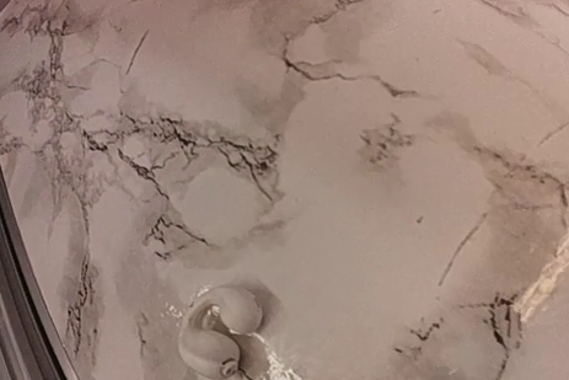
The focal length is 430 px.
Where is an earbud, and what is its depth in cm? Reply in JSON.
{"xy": [210, 352], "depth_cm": 12.1}
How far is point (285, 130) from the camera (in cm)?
13.9
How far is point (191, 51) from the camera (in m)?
0.176
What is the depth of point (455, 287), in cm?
10.2
